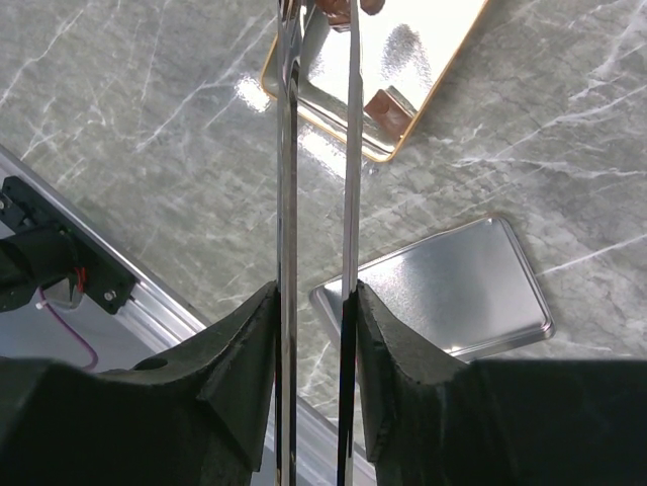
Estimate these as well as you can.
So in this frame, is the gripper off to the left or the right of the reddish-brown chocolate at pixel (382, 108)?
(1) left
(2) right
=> (1)
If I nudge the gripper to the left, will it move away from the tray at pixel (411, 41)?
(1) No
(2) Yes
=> (2)
